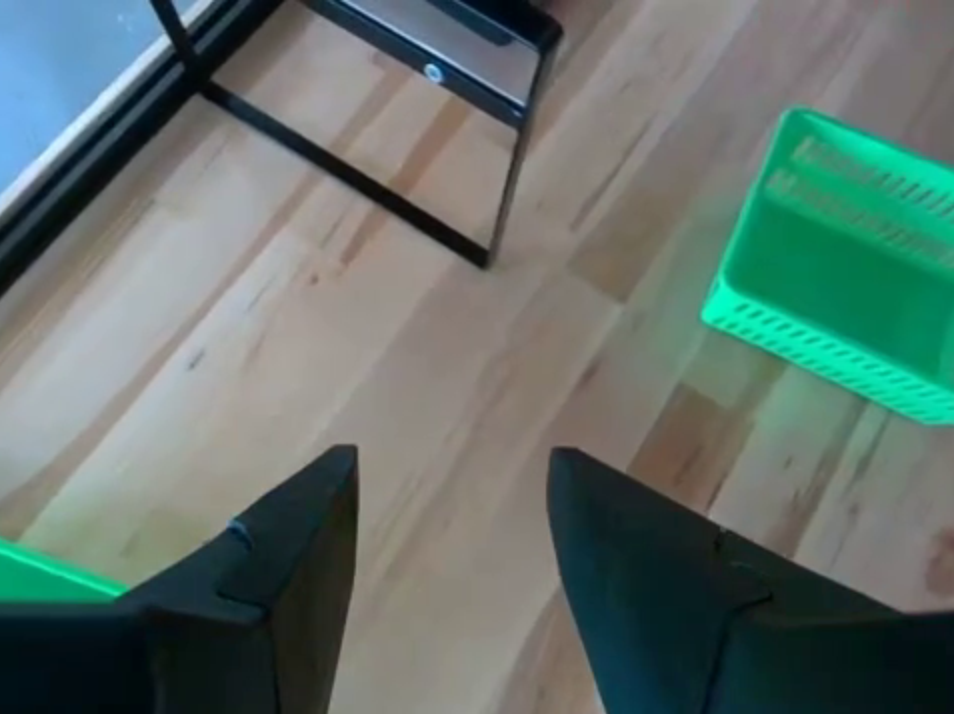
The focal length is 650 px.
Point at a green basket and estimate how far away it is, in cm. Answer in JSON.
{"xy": [879, 281], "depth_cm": 35.3}
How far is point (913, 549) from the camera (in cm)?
31.3
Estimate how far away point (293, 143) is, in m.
0.372
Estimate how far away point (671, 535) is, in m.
0.074
